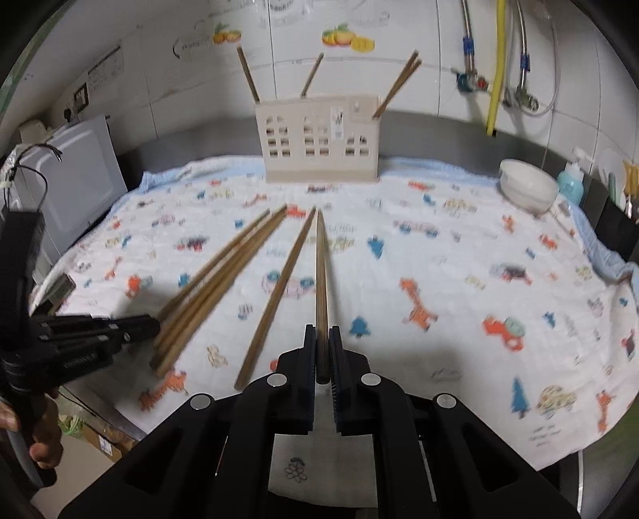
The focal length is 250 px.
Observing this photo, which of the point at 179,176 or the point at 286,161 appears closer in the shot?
the point at 286,161

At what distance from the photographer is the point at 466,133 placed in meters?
0.383

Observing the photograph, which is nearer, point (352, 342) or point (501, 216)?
point (352, 342)

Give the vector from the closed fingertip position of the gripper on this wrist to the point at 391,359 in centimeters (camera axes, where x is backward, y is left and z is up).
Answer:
(-3.0, -5.0, -2.4)

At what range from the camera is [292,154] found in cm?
35.9

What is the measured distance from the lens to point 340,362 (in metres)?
0.093

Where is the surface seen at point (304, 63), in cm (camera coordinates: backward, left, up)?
(-35.0, 2.7, 40.5)

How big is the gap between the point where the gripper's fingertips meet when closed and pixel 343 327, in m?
0.056

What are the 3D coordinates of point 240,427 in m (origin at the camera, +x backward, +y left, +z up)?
(-0.055, 0.022, -0.043)

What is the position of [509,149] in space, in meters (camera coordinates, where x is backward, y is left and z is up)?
(-0.375, -0.427, 0.273)

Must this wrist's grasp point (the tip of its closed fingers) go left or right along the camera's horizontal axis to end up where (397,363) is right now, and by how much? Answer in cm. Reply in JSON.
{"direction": "right", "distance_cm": 5.3}

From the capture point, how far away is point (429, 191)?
350mm

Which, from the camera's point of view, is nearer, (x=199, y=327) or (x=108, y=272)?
(x=199, y=327)

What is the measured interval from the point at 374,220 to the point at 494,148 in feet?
1.287

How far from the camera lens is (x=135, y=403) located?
0.131 metres

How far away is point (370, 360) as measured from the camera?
16.0 centimetres

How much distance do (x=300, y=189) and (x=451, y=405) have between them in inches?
14.04

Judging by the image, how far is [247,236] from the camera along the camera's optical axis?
28.1 cm

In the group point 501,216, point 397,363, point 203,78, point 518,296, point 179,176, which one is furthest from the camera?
point 179,176

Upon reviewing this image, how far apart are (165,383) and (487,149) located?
2.117ft

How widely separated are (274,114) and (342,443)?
15.78 inches

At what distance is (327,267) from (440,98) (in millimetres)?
440

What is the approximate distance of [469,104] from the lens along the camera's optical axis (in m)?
0.353

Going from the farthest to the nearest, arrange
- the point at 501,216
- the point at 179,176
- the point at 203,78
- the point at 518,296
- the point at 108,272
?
1. the point at 179,176
2. the point at 203,78
3. the point at 501,216
4. the point at 108,272
5. the point at 518,296

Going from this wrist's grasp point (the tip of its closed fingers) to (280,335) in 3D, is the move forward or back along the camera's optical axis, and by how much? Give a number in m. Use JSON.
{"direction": "forward", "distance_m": 0.052}

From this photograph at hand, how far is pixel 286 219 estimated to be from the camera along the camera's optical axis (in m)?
0.302

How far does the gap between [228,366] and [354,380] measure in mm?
115
